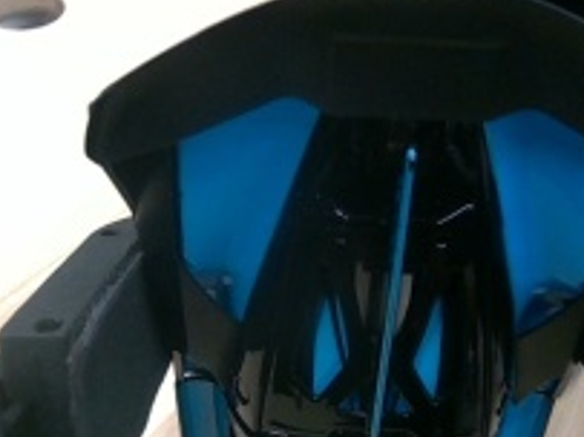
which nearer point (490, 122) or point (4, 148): Point (490, 122)
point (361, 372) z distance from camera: 3.3 in
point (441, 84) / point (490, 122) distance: 0.4 in
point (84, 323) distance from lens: 2.8 in
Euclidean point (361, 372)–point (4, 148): 11.0 in
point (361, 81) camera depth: 2.5 in
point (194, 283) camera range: 3.2 in
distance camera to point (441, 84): 2.5 in
